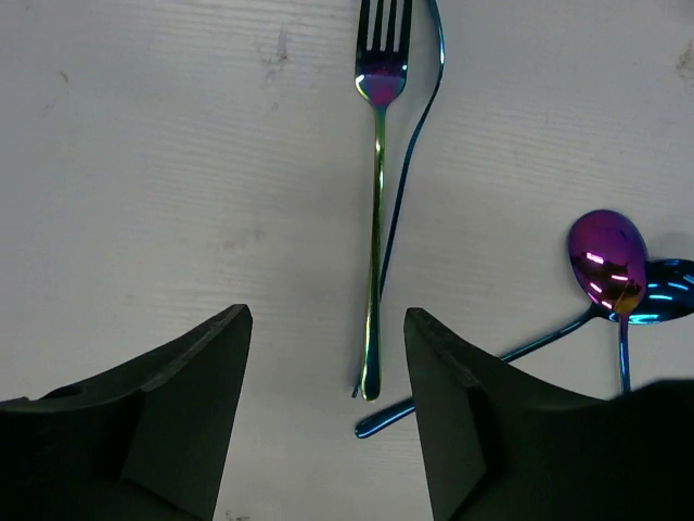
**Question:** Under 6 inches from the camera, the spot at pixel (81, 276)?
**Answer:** no

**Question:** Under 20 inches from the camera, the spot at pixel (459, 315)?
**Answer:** yes

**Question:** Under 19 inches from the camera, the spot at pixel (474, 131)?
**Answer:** yes

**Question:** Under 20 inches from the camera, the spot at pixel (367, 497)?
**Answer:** yes

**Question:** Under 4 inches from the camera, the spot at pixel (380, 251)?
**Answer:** no

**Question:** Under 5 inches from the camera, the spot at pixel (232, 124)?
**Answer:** no

